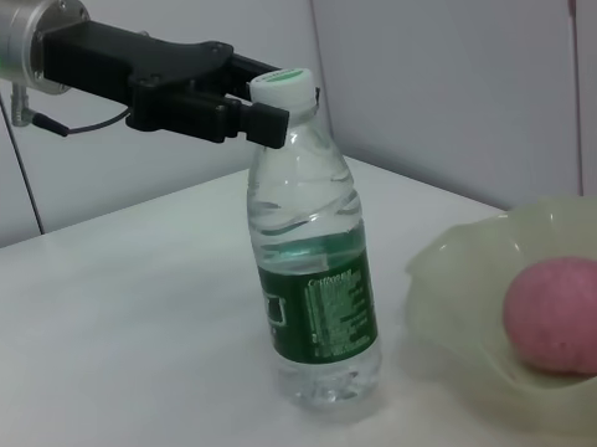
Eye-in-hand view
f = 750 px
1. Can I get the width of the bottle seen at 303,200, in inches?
2.2
